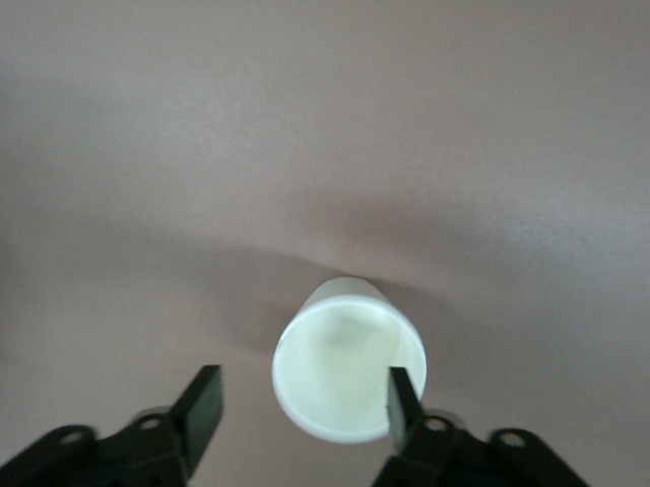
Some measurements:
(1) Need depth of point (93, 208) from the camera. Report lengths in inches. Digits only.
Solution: 10.5
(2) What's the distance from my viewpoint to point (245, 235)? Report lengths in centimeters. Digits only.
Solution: 26.9
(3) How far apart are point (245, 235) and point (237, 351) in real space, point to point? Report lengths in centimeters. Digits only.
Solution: 8.5
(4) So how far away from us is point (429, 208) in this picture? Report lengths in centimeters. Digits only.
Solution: 26.5
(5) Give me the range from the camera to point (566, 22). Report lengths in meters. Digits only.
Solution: 0.244
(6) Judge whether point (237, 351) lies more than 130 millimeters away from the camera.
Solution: Yes.
